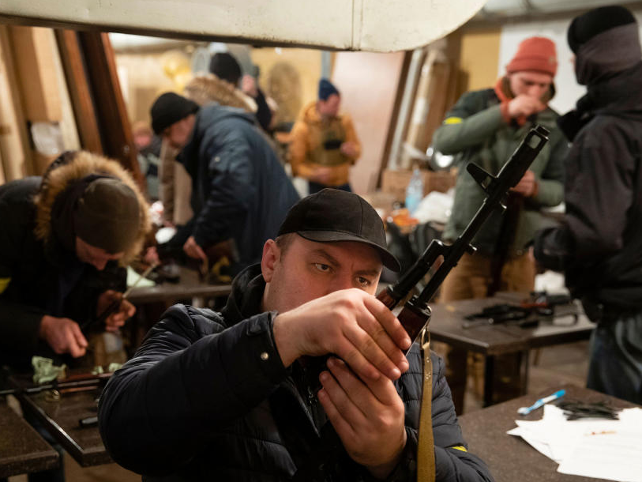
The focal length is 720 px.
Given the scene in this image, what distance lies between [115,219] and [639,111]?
2089 millimetres

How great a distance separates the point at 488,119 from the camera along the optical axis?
4038 millimetres

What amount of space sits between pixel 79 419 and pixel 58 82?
140 inches

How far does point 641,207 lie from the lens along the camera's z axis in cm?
291

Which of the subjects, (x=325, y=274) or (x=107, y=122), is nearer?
(x=325, y=274)

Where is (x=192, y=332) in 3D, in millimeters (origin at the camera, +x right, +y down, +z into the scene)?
(-269, 191, 1499)

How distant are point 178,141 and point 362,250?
3.24 meters

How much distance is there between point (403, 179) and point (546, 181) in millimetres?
3783

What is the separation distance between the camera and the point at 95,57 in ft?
17.5

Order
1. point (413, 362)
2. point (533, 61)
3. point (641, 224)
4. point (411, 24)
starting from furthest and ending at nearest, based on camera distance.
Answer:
point (533, 61)
point (641, 224)
point (413, 362)
point (411, 24)

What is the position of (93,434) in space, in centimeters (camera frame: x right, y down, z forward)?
(-65, 56, 206)

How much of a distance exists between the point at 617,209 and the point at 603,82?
0.54m

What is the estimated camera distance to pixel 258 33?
1180 millimetres

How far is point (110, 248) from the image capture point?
2620mm

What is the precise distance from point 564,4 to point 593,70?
4314 millimetres

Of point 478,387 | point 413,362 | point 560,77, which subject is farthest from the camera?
point 560,77

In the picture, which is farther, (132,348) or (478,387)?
(478,387)

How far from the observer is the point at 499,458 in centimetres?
192

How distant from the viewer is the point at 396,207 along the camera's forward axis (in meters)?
6.82

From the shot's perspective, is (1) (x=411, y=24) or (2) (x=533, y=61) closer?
(1) (x=411, y=24)

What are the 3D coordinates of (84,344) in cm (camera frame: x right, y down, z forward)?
(-90, 39, 272)

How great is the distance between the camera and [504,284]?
13.9 ft

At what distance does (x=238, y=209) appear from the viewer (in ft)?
13.4
